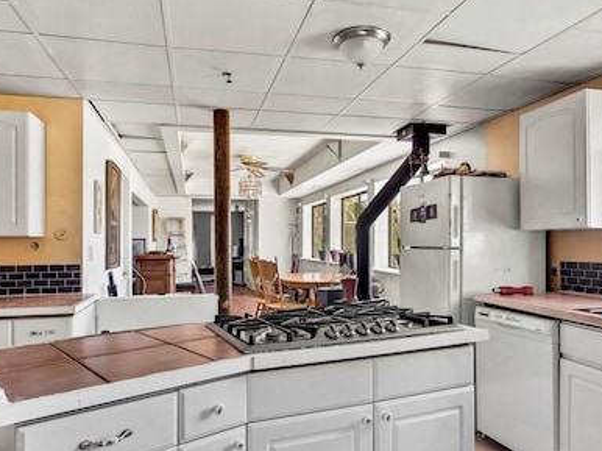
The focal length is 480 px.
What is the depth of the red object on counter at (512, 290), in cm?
311.5
